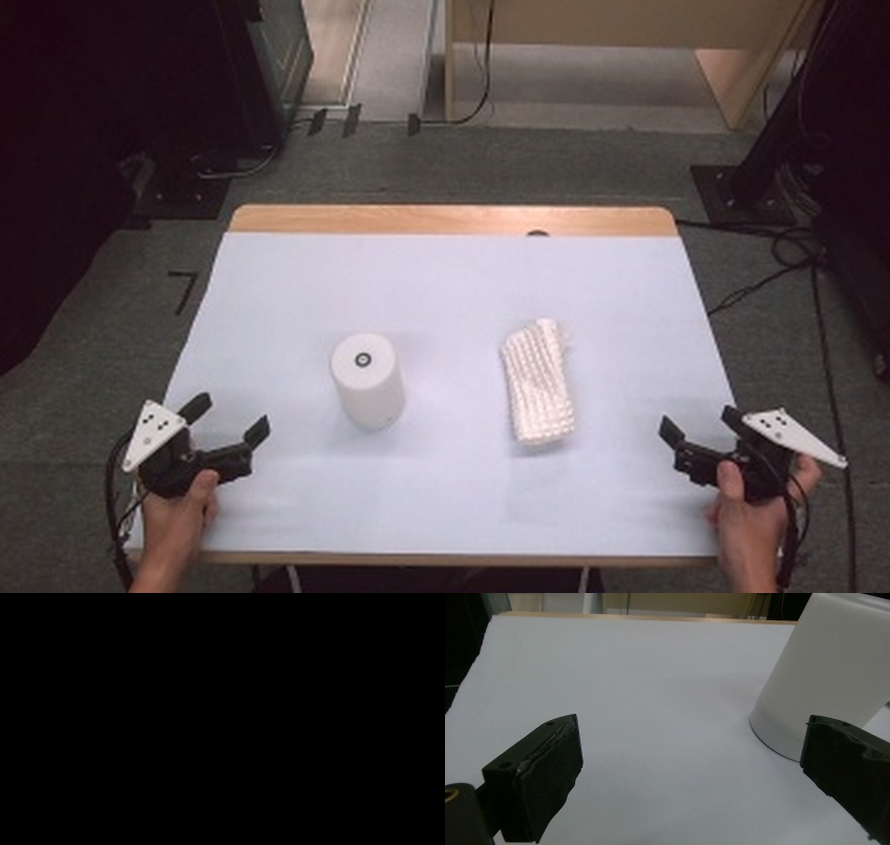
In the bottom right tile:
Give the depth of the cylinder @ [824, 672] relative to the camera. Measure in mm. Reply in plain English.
The cylinder @ [824, 672] sits 158 mm from the camera.
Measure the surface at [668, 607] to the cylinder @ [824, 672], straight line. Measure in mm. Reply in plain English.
The real-world distance between the surface at [668, 607] and the cylinder @ [824, 672] is approximately 1622 mm.
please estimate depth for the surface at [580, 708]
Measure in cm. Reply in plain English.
The surface at [580, 708] has a depth from the camera of 21.2 cm.
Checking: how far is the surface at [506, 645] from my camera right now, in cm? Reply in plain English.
In camera coordinates, the surface at [506, 645] has a depth of 27.9 cm.
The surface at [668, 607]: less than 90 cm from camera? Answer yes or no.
no
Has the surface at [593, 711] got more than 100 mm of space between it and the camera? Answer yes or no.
yes
